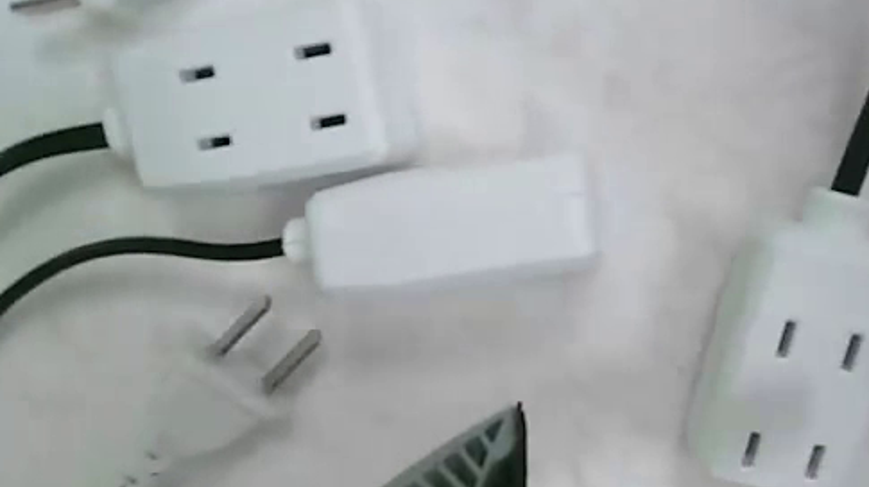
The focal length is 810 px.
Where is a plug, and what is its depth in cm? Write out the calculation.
Pixel: (814, 308)
Endpoints: (753, 485), (855, 198)
Apparent size = sqrt((855 - 753)**2 + (485 - 198)**2) = 305 px
Actual size ~ 5.6 cm
Distance from the camera = focal length * actual size / apparent size = 810 * 5.6 / 305 = 14.9 cm
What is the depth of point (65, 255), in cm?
15.2
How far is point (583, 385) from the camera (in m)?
0.156
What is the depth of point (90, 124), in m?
0.147
